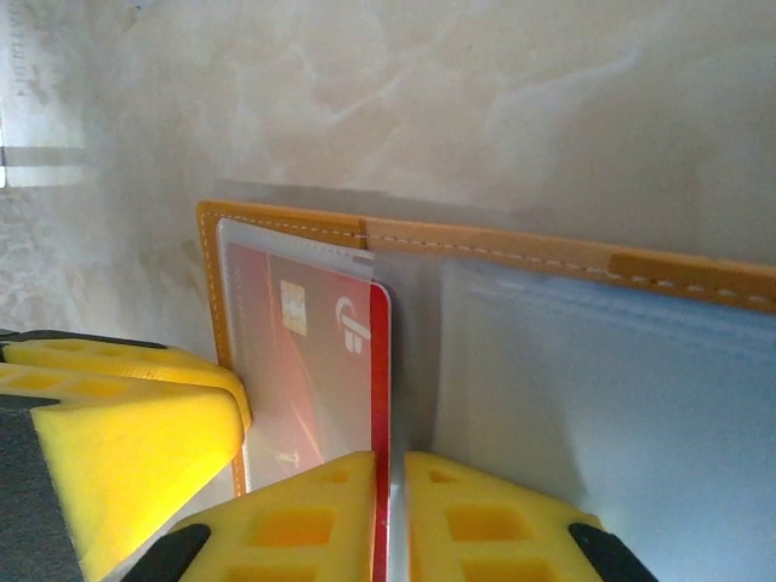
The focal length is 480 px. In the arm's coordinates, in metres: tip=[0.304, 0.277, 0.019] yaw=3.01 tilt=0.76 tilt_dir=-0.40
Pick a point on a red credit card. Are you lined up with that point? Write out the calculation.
Red credit card: pixel (308, 326)
Where the gripper would land, going straight down: (413, 461)
Error right in the picture ≈ -0.024 m
Error up in the picture ≈ 0.025 m
Picture right, in the arm's axes = (cos(yaw), sin(yaw)) = (cos(3.01), sin(3.01)) = (-0.991, 0.131)
Picture up, in the arm's axes = (-sin(yaw), cos(yaw)) = (-0.131, -0.991)
Move = error right × picture right + error up × picture up = -0.024 × (-0.991, 0.131) + 0.025 × (-0.131, -0.991) = (0.021, -0.028) m
Goal = tip + move = (0.304, 0.277) + (0.021, -0.028) = (0.325, 0.249) m
Length of the move = √(0.021² + (-0.028)²) = 0.035 m
Lined up (within 0.02 m)? 0.035 ≥ 0.02, so no
